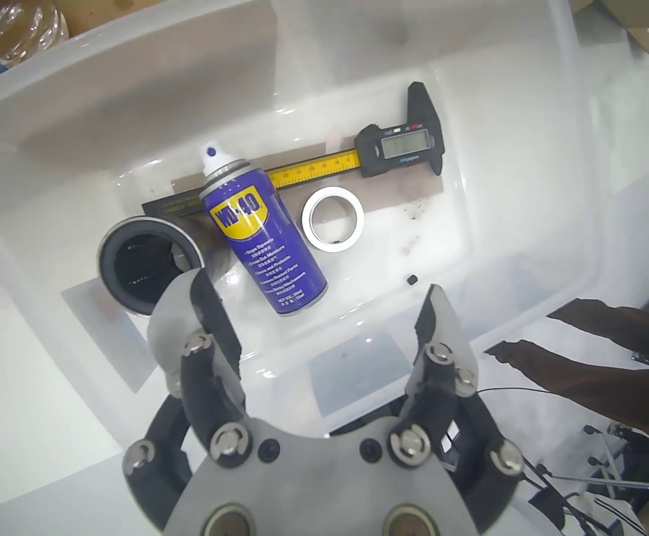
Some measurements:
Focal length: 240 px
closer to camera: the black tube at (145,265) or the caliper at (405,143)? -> That would be the black tube.
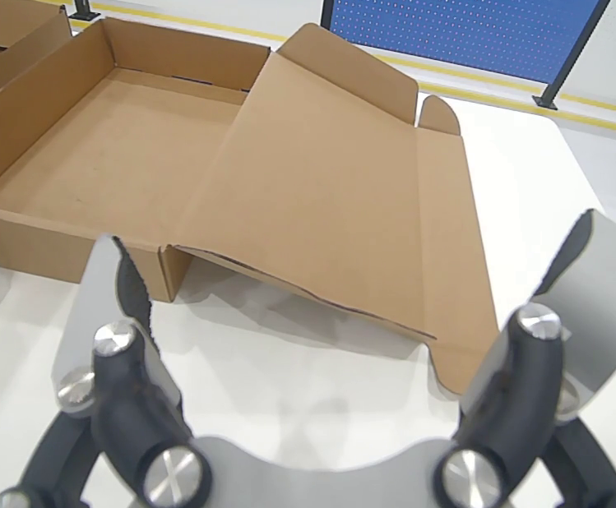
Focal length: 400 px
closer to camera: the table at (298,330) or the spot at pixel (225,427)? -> That would be the spot at pixel (225,427).
